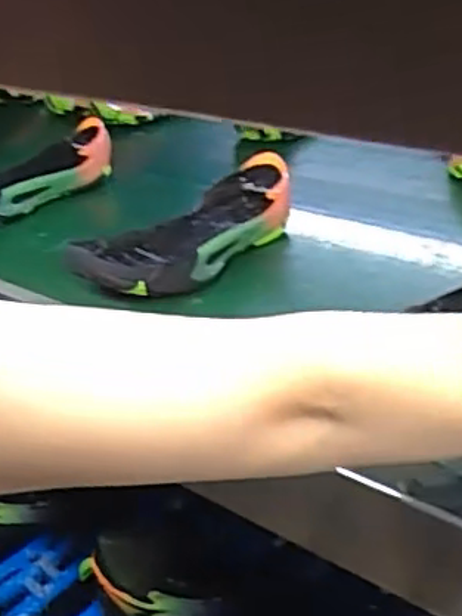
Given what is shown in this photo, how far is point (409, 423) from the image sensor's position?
1.232ft

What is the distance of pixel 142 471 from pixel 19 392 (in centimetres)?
6.7

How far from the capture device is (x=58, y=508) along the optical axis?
3.246ft

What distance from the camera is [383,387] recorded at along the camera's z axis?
14.24 inches

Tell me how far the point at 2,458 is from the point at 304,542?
0.970ft

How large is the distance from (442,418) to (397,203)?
0.552m

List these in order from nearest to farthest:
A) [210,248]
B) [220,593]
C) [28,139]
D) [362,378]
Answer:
[362,378], [210,248], [220,593], [28,139]

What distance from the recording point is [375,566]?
507mm

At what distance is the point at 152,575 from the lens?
0.851 m

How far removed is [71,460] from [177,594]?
0.594m

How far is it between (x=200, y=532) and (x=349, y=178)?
0.407 m

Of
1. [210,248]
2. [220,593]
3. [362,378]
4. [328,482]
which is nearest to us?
[362,378]

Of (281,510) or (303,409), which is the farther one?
(281,510)

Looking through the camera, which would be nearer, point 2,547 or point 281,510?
point 281,510

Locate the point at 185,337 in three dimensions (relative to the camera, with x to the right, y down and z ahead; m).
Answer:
(-0.019, 0.013, 0.347)

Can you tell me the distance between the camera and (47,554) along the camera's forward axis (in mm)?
994

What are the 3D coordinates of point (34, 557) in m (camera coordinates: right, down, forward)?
(-0.241, 0.307, 0.989)

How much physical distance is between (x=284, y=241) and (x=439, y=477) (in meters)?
0.338

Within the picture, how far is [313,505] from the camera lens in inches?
20.86

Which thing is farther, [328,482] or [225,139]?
[225,139]

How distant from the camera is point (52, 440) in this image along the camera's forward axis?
0.296 meters

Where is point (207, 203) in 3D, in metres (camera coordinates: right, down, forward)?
(-0.024, -0.099, 0.808)

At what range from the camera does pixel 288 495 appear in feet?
1.780
